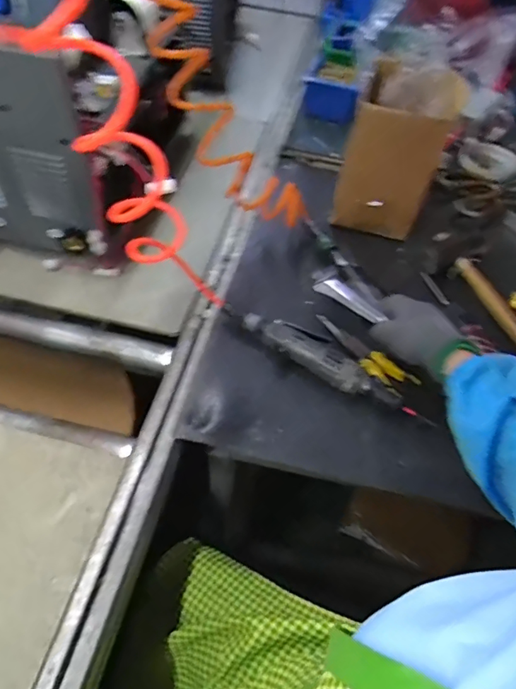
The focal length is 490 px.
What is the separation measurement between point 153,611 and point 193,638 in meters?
0.158

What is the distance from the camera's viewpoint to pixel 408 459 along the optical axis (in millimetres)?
586

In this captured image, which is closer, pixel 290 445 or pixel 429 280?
pixel 290 445

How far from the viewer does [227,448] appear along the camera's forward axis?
1.946 feet

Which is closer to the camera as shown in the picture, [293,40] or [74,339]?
[74,339]

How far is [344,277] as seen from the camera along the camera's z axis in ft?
2.396

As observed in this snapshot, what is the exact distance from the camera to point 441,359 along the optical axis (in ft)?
1.764

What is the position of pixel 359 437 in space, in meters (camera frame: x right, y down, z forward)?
(0.128, 0.117, 0.612)

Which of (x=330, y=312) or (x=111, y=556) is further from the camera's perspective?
(x=330, y=312)

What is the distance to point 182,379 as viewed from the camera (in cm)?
64.3

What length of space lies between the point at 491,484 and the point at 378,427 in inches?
6.30

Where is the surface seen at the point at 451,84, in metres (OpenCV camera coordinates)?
(0.329, -0.440, 0.826)

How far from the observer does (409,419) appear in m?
0.605

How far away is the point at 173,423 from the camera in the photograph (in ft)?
1.991

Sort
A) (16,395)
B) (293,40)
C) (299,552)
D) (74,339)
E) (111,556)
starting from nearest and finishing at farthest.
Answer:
(111,556) → (74,339) → (16,395) → (299,552) → (293,40)

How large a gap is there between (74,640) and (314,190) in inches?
30.76

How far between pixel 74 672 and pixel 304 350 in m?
0.424

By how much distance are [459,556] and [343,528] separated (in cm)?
25.5

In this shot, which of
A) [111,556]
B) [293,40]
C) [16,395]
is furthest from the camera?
[293,40]

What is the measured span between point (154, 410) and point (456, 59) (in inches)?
44.40

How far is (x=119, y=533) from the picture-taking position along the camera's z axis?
0.534 m

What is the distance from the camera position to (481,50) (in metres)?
1.084

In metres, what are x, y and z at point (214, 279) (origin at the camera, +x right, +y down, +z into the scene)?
(-0.070, -0.104, 0.777)
